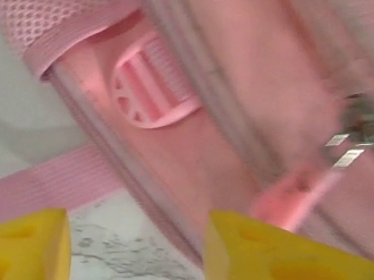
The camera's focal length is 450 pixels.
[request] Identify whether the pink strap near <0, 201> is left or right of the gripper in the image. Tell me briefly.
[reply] Left, I think.
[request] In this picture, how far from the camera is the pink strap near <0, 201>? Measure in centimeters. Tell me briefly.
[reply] 19 cm or so.
